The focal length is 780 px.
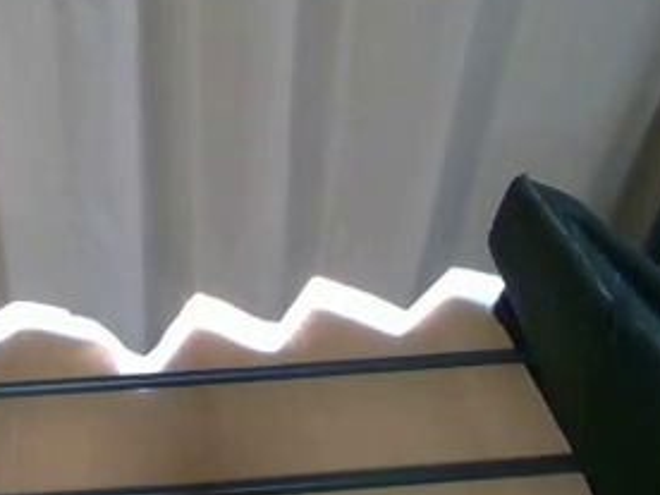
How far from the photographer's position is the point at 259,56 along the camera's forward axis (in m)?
0.738

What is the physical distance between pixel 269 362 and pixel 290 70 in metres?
0.417

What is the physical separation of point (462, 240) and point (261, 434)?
0.338m

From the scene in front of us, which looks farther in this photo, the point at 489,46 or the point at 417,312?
the point at 417,312

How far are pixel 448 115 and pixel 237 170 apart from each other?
0.730ft

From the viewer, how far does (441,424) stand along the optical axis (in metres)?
1.033

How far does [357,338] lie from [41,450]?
429 mm

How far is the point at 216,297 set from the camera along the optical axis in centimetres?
93.5

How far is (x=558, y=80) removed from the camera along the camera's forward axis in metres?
0.837

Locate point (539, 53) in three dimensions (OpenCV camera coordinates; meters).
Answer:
(0.194, -0.188, 0.811)

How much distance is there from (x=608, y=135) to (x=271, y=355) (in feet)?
1.519

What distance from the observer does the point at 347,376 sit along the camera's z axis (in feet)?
3.470

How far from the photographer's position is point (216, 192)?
0.825m

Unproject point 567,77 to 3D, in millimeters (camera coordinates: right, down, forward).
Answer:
(228, -169, 839)

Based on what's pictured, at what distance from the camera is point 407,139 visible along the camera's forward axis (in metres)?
0.848

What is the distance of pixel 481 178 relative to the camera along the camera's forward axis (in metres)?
0.903

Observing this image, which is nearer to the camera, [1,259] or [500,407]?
[1,259]

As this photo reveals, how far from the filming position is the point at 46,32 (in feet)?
2.228

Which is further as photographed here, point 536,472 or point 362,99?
point 536,472

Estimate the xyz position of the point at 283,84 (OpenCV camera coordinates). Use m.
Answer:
(-0.049, -0.159, 0.765)

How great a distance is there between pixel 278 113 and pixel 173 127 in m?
0.106
